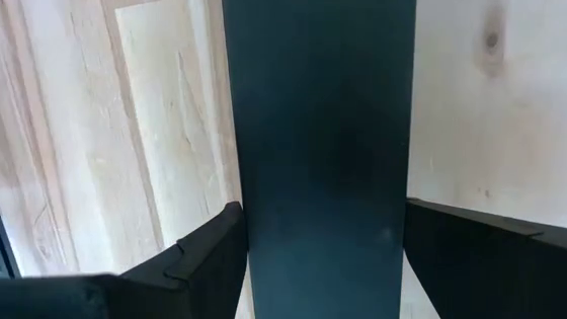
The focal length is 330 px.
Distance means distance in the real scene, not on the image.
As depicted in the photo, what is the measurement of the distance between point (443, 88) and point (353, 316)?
0.093 m

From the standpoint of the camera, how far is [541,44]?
11.6cm

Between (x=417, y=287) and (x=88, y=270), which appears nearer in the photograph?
(x=417, y=287)

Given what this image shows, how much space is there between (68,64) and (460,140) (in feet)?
0.679

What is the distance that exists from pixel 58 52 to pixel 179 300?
19.2cm

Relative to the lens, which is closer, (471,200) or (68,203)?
(471,200)

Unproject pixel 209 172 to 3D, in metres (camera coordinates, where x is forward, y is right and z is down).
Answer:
(0.177, -0.040, 0.007)

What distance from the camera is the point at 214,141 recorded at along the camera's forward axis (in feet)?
0.559

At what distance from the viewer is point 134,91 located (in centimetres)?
17.7

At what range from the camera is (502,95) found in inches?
4.88

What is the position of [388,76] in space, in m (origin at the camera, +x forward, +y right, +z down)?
(0.080, 0.026, -0.021)

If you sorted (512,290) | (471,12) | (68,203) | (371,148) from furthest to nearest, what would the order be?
(68,203) > (471,12) > (371,148) > (512,290)

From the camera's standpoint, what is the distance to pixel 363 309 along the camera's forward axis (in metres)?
0.103

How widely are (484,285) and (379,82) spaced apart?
51mm

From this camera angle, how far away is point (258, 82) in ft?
0.276

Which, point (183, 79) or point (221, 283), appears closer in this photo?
point (221, 283)

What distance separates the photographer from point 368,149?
0.087m

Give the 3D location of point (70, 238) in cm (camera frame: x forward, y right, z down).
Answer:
(22.7, -14.6, 5.4)

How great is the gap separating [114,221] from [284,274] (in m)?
0.151

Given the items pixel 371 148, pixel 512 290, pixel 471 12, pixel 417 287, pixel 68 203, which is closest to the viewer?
pixel 512 290

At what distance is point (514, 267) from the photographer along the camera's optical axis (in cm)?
6.1

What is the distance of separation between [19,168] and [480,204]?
276 mm

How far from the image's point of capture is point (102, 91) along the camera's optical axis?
18.4 centimetres
